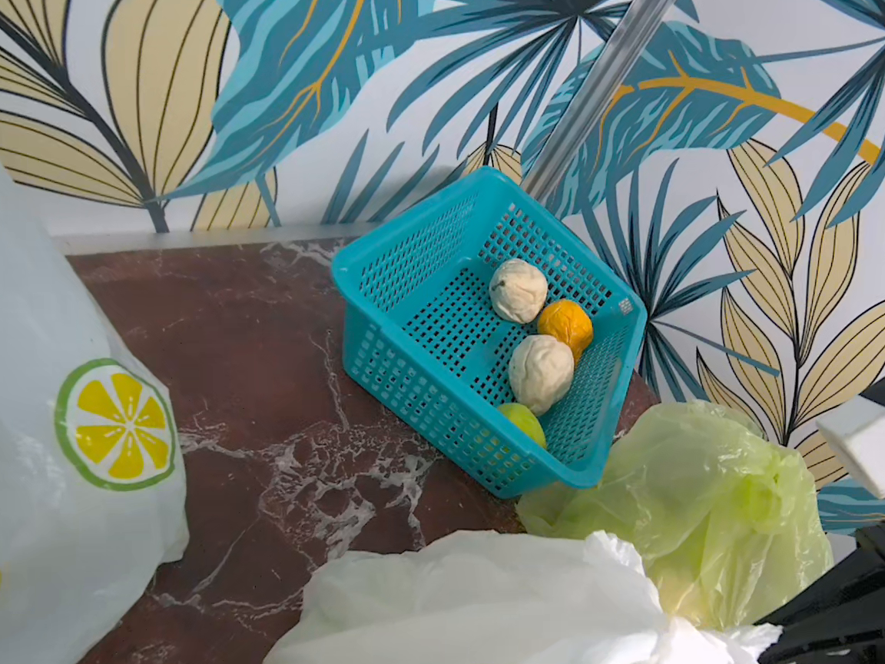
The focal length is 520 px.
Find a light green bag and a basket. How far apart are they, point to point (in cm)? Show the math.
Light green bag: pixel (700, 493), depth ≈ 42.2 cm
Basket: pixel (449, 390), depth ≈ 38.1 cm
Difference in the image plane ≈ 21.4 cm
Depth difference = 42.2 − 38.1 = 4.1 cm
Straight-line distance = √(difference in the image plane² + depth difference²) = √(21.4² + 4.1²) = 21.8 cm
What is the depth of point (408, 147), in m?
0.599
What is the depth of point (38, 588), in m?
0.220
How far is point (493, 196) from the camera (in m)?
0.637
